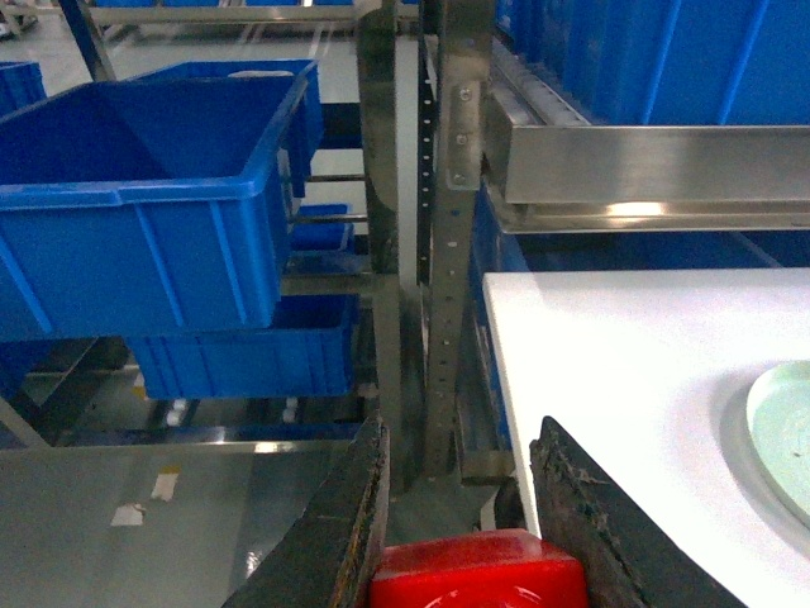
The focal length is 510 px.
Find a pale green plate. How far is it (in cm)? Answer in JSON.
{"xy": [785, 437], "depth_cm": 41.3}
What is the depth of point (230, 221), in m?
0.46
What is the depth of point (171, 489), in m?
1.16
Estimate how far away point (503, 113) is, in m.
0.47
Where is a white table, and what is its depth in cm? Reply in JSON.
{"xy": [633, 367], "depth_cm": 47.6}
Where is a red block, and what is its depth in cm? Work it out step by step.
Position in the image: (480, 574)
Edge pixels: (377, 568), (582, 568)
Apparent span = 582 - 377 = 205 px
True span: about 3.1 cm
Depth = focal length * true span / apparent span = 510 * 3.1 / 205 = 7.7 cm
